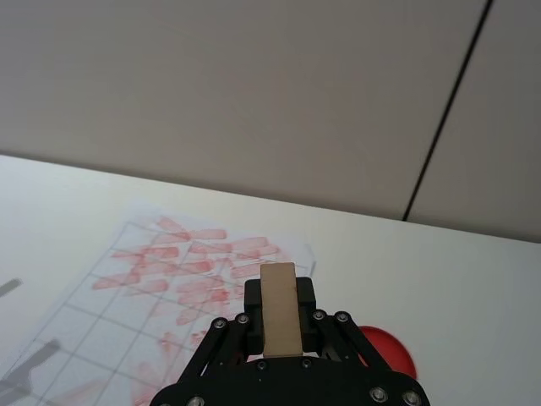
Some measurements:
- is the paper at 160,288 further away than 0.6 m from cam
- no
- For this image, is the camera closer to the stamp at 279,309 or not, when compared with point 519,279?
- yes
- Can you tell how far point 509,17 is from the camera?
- 21.7 cm
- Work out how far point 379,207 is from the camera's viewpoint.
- 35.5 cm
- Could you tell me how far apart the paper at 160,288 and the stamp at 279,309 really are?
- 18.2 cm
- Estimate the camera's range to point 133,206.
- 36.7 cm
